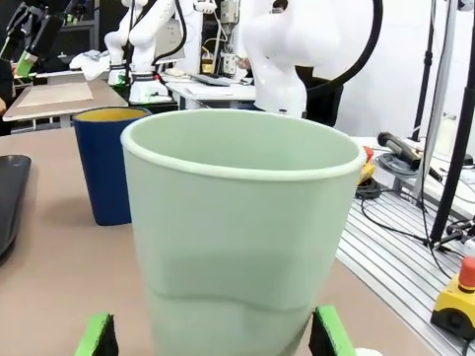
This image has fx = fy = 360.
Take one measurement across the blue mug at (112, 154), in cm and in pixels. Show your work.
Actual span: about 13.1 cm
Edge pixels: (112, 107), (112, 225)
Span in the image = 225 - 107 = 118 px
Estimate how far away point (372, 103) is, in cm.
279.4
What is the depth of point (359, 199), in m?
0.826
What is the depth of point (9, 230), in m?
0.350
